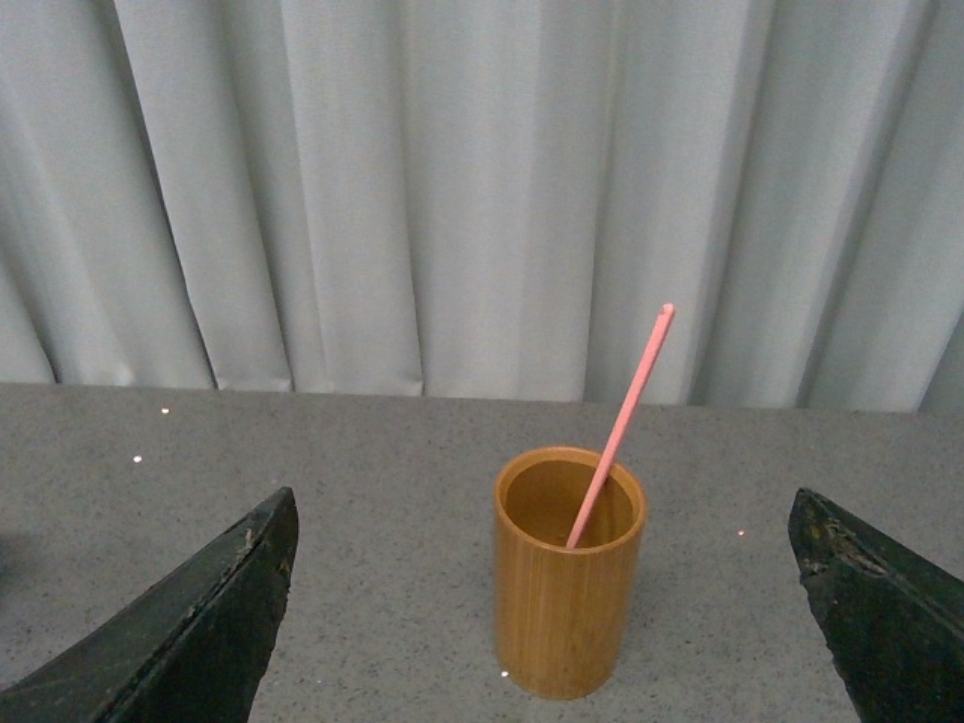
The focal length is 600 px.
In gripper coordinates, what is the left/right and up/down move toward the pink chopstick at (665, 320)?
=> 9.0 centimetres to the right, then 7.0 centimetres down
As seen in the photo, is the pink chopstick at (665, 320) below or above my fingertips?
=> above
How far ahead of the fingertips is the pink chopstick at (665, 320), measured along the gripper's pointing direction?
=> 21.9 centimetres
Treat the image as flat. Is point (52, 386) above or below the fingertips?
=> above
